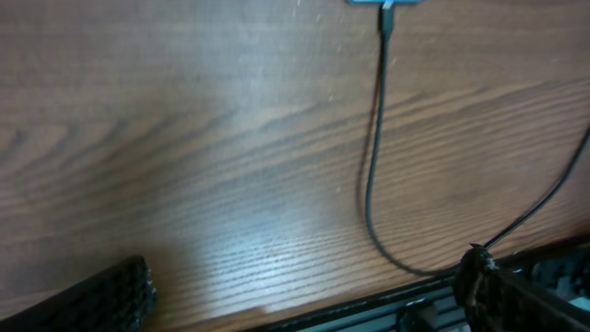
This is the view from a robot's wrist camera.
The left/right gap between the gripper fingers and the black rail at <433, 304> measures 5.8 in right.
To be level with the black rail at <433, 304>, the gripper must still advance 6.0 in.
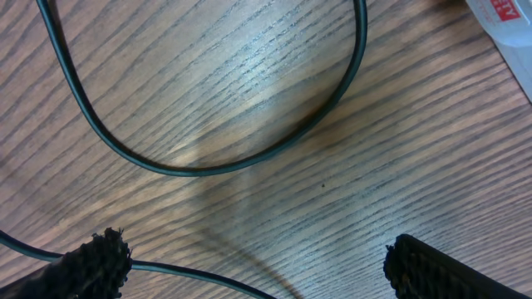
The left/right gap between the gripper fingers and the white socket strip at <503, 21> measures 3.1 in right.
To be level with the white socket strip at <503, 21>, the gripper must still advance 1.0 in.
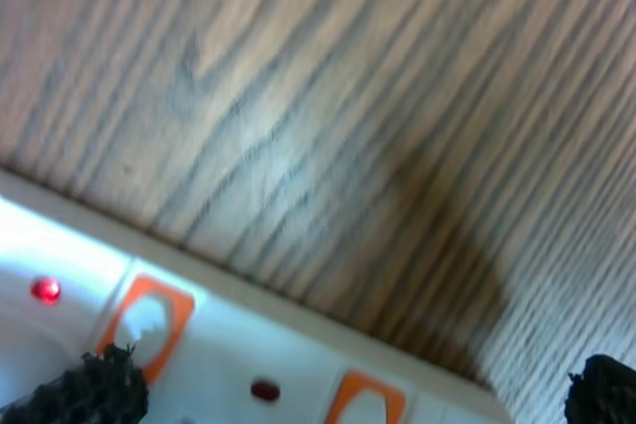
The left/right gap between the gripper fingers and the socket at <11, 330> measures 2.6 in left.
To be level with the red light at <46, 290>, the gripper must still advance 0.4 in.
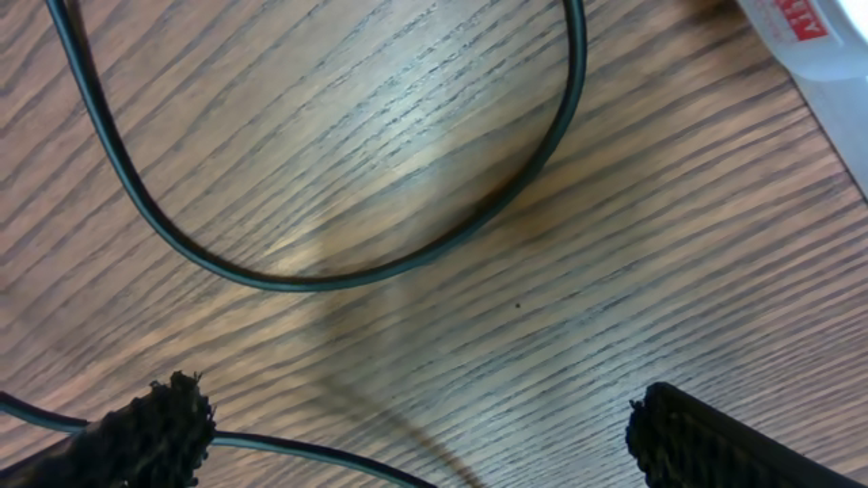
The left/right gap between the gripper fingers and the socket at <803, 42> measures 3.0 in right.
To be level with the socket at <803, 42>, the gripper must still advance 1.0 in.
